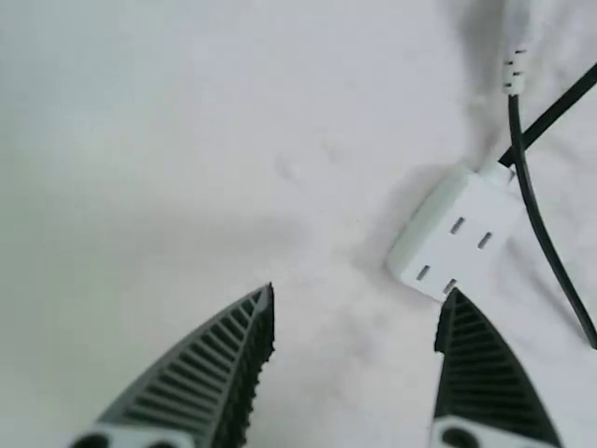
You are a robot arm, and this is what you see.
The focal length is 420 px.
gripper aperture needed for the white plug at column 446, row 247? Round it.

About 4 centimeters

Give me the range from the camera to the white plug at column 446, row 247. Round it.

About 17 centimeters

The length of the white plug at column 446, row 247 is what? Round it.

About 6 centimeters

